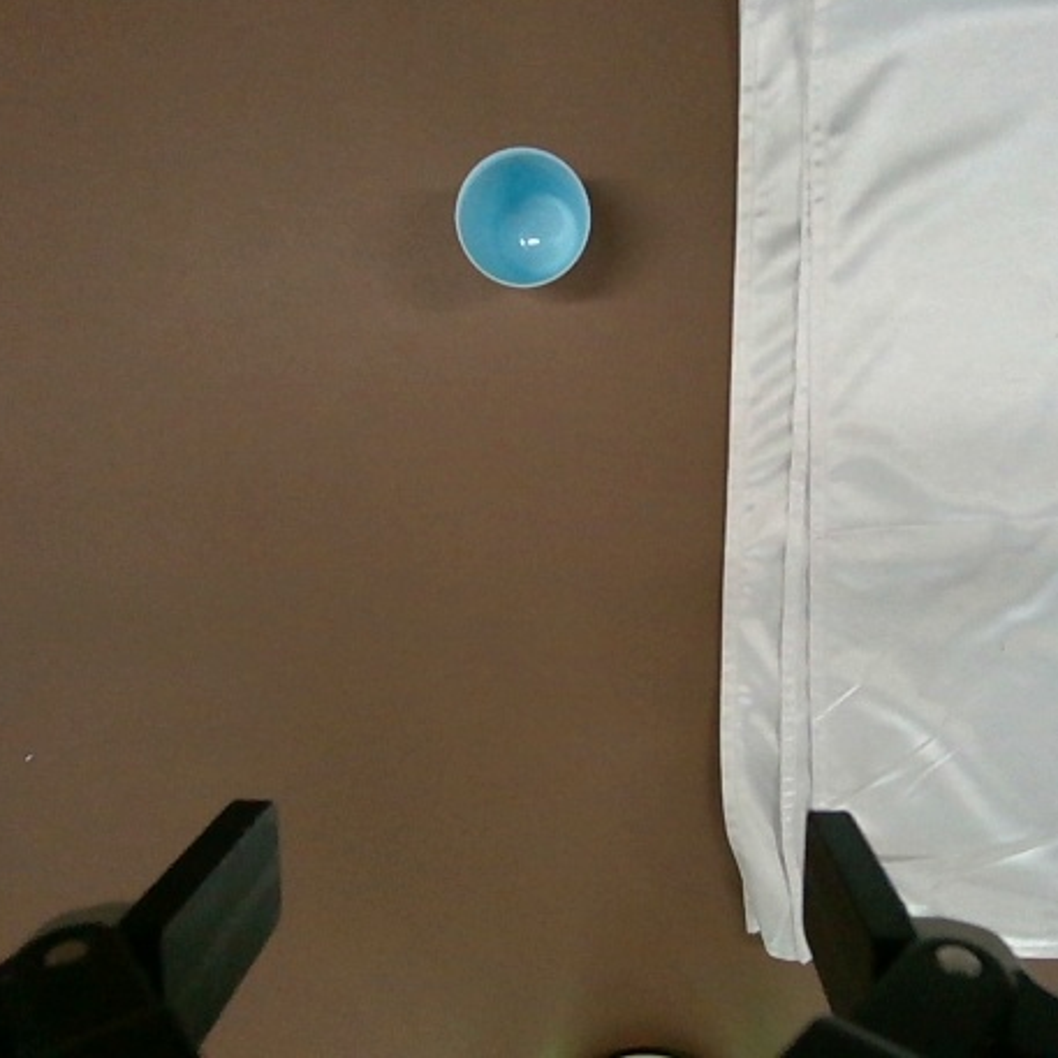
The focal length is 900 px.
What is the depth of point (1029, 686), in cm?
62.4
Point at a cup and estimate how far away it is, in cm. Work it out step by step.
Pixel: (524, 214)
Edge pixels: (523, 147), (523, 288)
Span in pixels = 288 - 147 = 141 px
Actual span: about 8.3 cm
Distance from the camera = focal length * actual span / span in pixels = 900 * 8.3 / 141 = 53.0 cm
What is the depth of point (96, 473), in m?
0.625
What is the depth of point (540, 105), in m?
0.570
